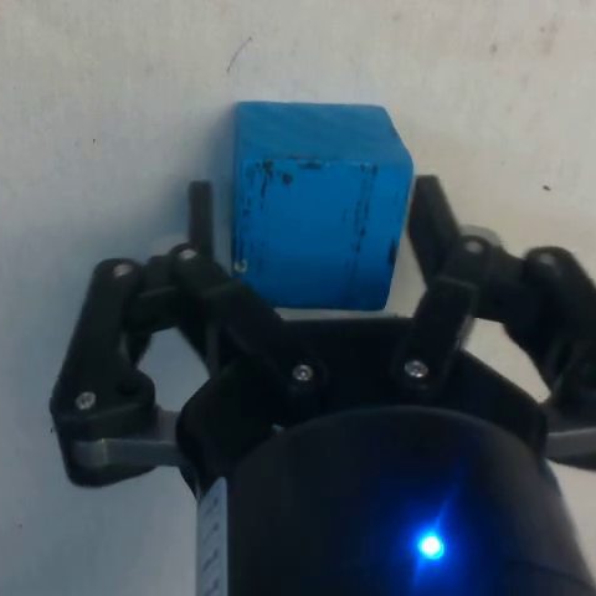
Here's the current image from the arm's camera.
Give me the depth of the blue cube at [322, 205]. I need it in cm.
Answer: Approx. 21.5 cm.
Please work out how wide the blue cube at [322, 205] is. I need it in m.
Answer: Approx. 0.050 m.
